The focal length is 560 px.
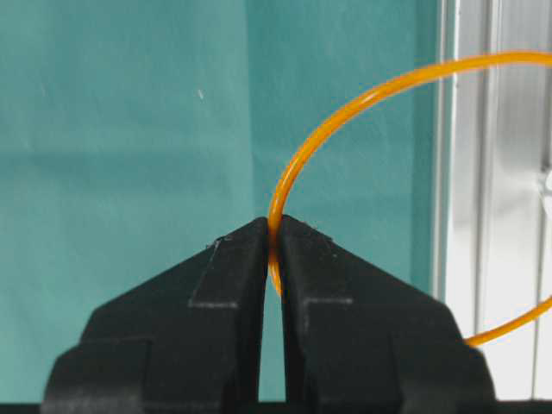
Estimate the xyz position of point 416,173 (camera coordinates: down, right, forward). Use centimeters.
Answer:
(-2.1, 7.1, 27.8)

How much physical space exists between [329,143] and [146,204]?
0.096m

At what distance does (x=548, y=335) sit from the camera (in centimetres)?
26.9

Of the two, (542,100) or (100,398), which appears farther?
(542,100)

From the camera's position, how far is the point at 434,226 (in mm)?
278

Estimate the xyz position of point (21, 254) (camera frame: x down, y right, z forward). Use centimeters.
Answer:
(2.0, -12.9, 28.8)

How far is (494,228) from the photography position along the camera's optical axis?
0.841ft

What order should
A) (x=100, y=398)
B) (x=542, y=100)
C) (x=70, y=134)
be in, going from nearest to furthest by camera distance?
(x=100, y=398) < (x=542, y=100) < (x=70, y=134)

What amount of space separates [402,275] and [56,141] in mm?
187

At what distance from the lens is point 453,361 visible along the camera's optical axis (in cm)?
7.2

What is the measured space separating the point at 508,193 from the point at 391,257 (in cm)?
6.5

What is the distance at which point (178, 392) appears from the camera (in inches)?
2.58

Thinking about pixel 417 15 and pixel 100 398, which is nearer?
pixel 100 398

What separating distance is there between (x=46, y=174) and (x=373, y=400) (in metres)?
0.251

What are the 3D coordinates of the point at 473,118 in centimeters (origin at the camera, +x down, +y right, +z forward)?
(-4.3, 8.9, 24.8)

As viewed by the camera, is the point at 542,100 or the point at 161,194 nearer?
the point at 542,100

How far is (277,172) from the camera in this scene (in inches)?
10.94

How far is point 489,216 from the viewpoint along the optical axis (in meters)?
0.256

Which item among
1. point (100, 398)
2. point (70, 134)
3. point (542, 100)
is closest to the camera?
point (100, 398)

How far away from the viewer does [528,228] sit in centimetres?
25.6

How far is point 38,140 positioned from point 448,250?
0.205 m

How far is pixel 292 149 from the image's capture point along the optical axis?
27.5 centimetres

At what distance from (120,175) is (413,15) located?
161mm
